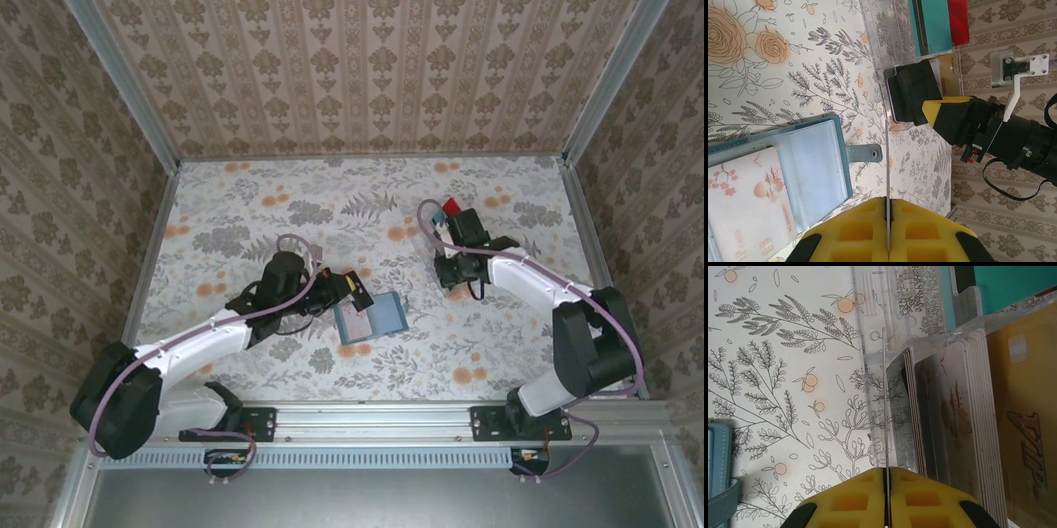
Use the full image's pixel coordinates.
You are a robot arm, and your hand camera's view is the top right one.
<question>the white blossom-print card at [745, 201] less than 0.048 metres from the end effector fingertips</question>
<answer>no</answer>
